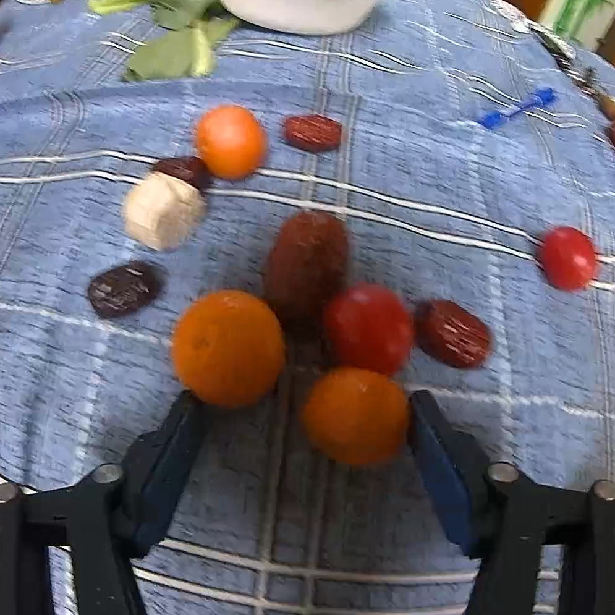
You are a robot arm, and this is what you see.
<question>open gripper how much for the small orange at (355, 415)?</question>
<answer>About 3.2cm.</answer>
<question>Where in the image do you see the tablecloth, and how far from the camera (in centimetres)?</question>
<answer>(520, 431), 12.7cm</answer>
